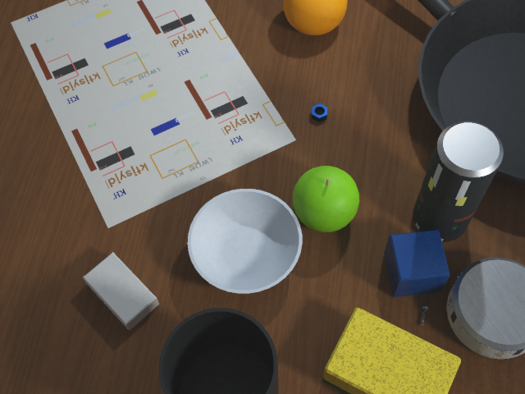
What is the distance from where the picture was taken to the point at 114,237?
700 mm

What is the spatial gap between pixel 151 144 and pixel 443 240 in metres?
0.309

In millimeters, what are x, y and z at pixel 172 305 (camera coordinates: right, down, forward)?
(-83, 100, 666)

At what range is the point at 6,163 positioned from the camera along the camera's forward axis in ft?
2.434

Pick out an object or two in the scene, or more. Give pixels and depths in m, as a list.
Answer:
- block [416, 263]: 0.631 m
- nut [319, 116]: 0.748 m

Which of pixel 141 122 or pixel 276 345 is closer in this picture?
pixel 276 345

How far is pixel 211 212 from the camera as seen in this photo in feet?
2.245

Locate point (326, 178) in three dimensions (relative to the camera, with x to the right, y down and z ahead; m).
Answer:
(0.058, -0.017, 0.658)

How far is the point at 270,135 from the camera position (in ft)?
2.456

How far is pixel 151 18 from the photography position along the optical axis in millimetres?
826

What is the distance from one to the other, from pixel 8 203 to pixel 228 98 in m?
0.249

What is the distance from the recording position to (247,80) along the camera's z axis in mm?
782

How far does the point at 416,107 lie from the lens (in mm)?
760

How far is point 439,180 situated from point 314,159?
0.165 m

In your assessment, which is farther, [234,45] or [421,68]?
[234,45]

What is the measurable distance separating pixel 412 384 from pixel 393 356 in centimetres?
2.7

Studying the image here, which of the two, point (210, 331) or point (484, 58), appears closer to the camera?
point (210, 331)

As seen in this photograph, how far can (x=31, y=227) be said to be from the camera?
707mm
